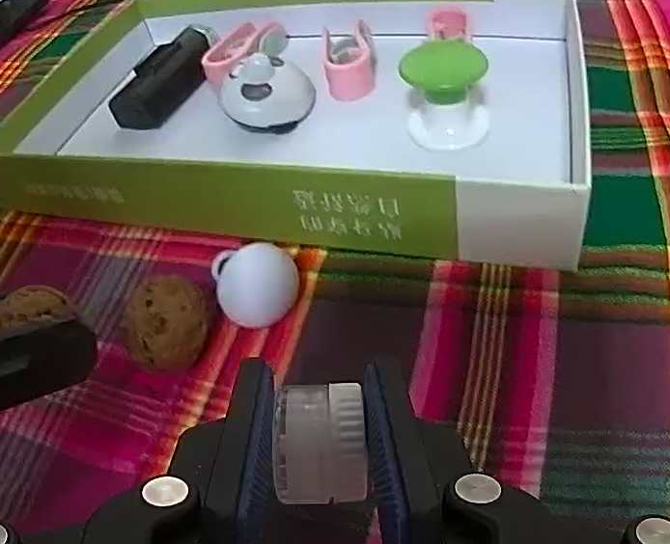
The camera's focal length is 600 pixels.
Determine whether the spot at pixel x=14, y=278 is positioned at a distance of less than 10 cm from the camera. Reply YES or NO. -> NO
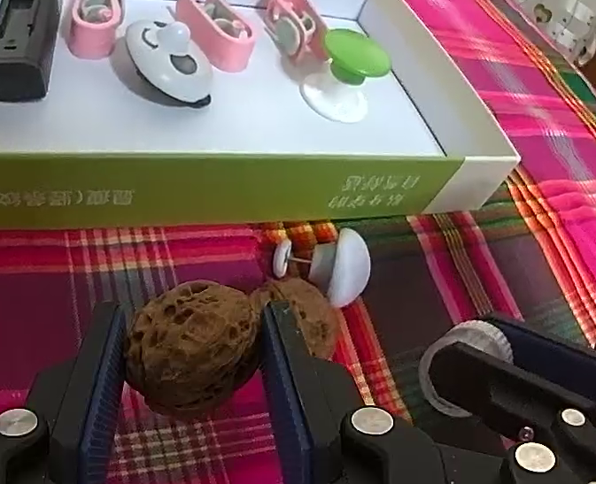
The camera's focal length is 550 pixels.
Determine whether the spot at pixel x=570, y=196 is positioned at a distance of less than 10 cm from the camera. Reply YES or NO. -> NO
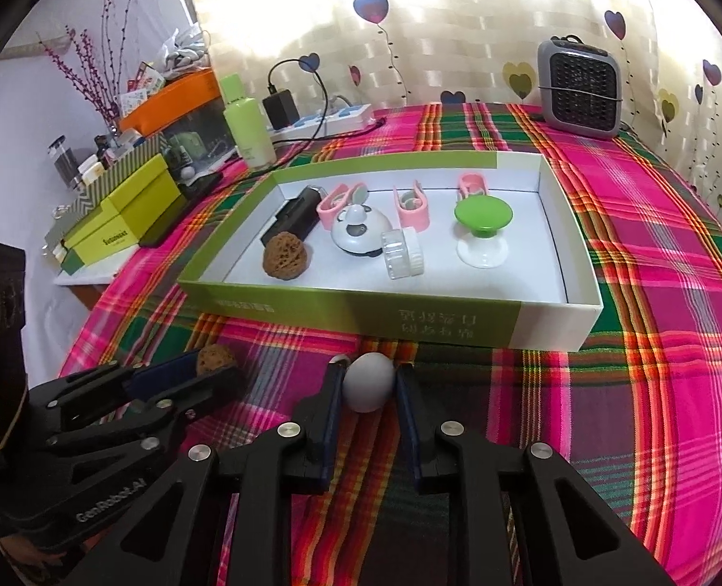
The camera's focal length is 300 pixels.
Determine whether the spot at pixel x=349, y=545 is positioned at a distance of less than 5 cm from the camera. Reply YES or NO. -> NO
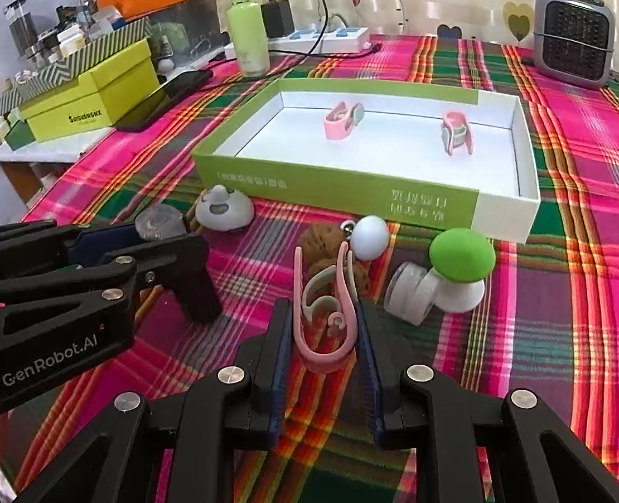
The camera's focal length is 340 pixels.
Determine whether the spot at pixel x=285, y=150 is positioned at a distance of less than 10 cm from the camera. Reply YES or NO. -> NO
